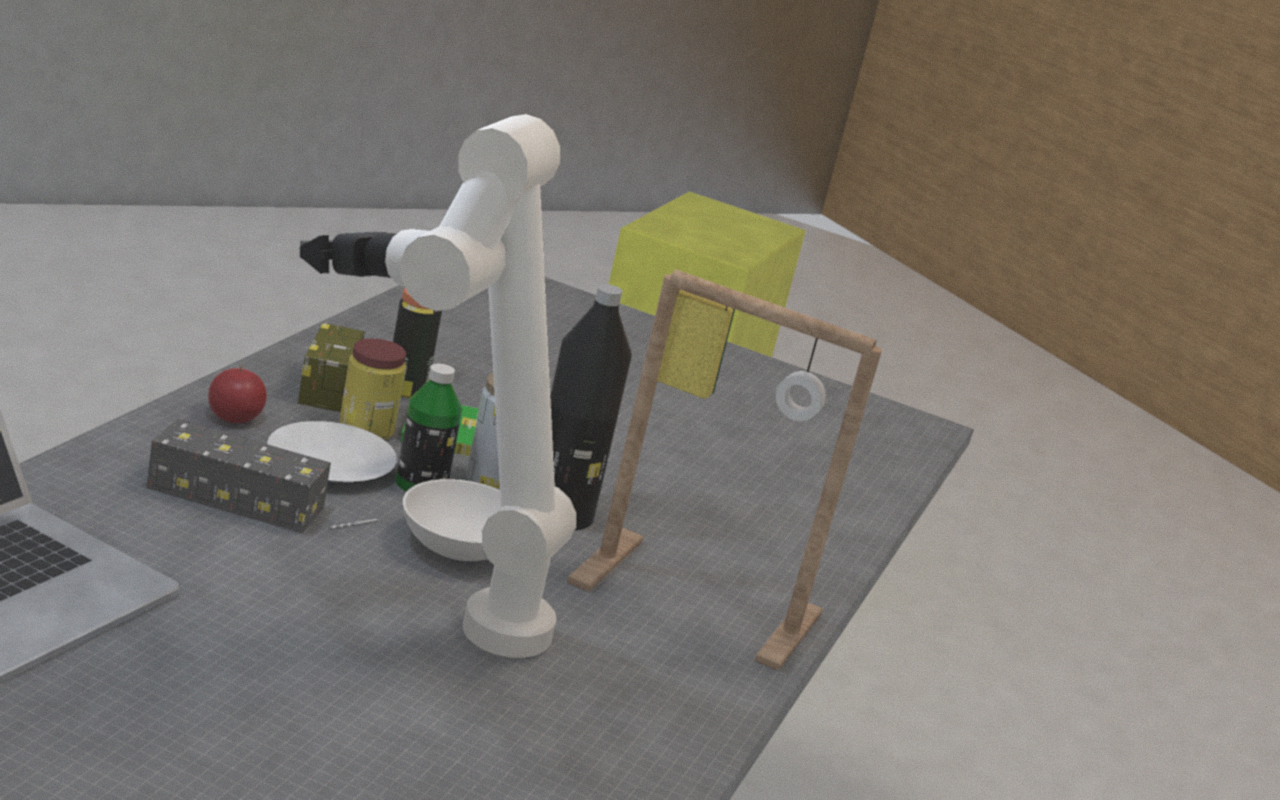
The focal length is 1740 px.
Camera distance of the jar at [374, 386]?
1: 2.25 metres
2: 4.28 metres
1
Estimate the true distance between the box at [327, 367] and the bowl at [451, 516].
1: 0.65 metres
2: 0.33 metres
2
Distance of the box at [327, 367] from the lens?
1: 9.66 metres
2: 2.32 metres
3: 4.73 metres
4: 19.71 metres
2
